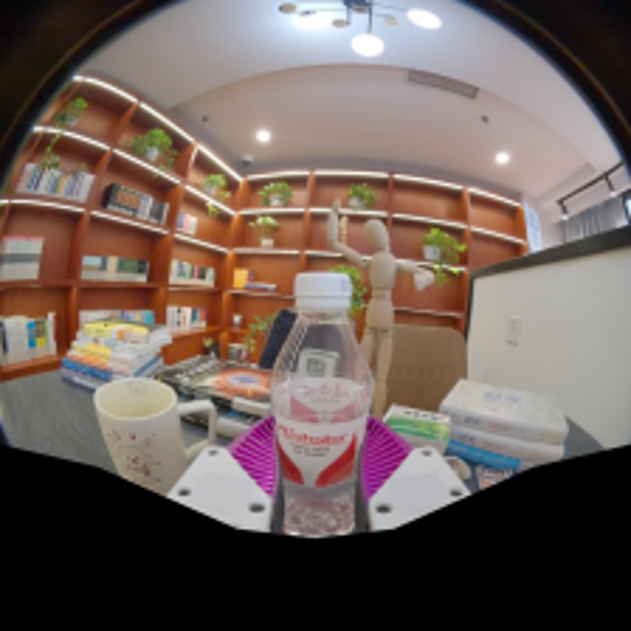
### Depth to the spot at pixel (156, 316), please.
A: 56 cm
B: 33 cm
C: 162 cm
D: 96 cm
C

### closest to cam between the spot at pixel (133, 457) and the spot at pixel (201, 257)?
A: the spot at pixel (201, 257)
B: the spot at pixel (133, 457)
B

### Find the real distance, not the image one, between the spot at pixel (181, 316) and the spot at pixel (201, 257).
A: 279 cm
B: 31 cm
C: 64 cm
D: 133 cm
C

